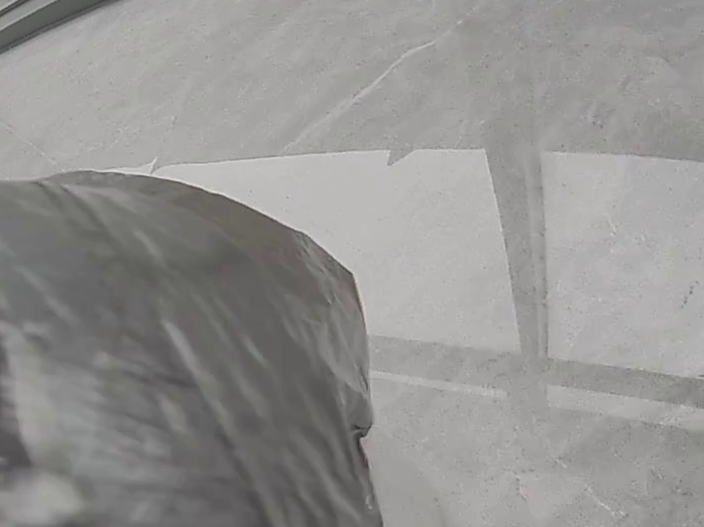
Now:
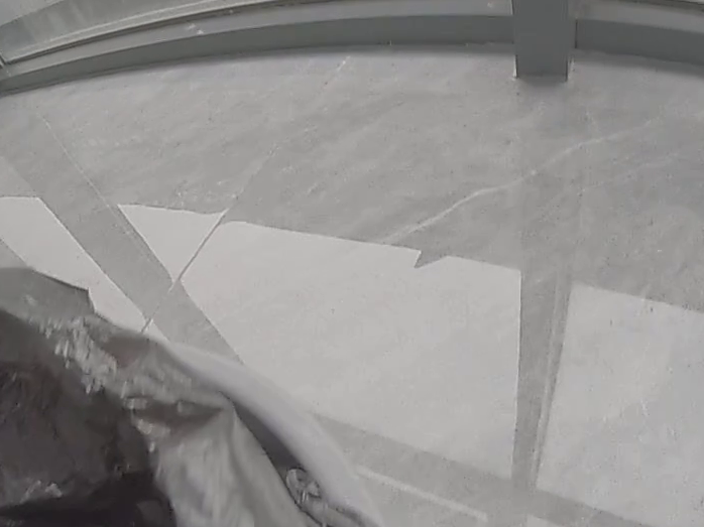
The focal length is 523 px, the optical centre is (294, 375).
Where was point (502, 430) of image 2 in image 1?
[472, 270]
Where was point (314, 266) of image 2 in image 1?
[261, 161]
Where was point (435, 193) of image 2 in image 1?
[366, 64]
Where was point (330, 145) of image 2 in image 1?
[256, 45]
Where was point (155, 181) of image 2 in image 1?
[96, 125]
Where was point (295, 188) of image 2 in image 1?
[230, 94]
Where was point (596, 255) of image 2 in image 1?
[536, 86]
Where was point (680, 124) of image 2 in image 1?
out of view
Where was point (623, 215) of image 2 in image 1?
[557, 43]
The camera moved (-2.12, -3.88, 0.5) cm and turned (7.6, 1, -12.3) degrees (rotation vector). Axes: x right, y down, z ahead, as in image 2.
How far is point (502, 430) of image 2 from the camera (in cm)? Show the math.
In image 1: (472, 270)
Lens distortion: too large to triangulate
Estimated depth ≈ 36.4 cm
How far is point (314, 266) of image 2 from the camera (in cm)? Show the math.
In image 1: (261, 161)
Lens distortion: too large to triangulate
Estimated depth ≈ 50.3 cm
